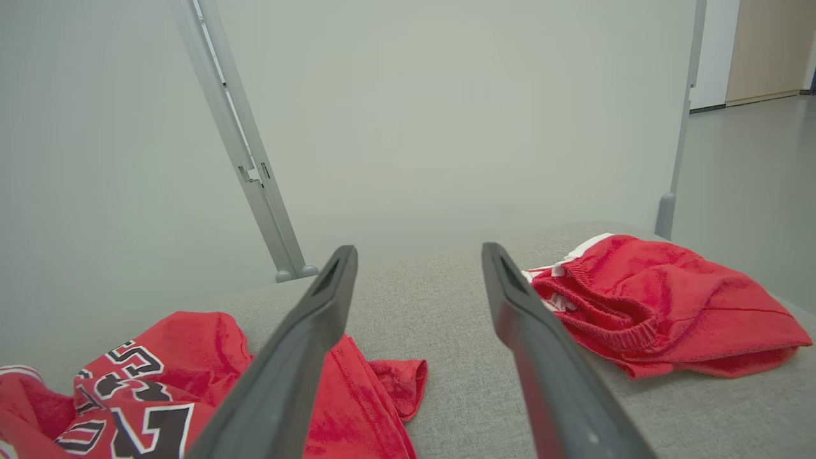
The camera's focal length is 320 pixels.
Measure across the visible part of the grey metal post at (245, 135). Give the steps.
True size: about 7.6 cm
Opposite edges: (224, 144), (258, 131)
Size in the image = sqrt((258 - 224)^2 + (144 - 131)^2) = 36 px
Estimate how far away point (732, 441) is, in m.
0.179
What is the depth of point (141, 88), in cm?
60.0
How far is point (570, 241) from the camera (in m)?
0.429
